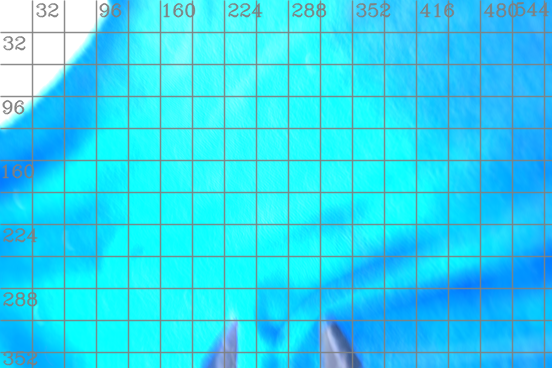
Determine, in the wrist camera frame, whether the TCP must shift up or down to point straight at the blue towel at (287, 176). Up
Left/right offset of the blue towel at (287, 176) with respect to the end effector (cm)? Right 0.4 cm
